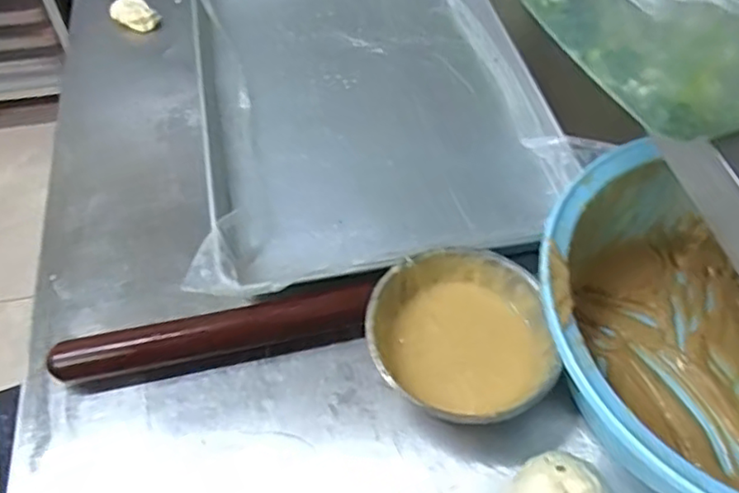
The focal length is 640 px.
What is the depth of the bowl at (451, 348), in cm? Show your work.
Edges: (365, 338), (551, 338)
Physical span ≈ 16.9 cm
Span in the image = 551 - 365 = 186 px
Distance from the camera = focal length · physical span / span in the image = 640 · 16.9 / 186 = 58.2 cm
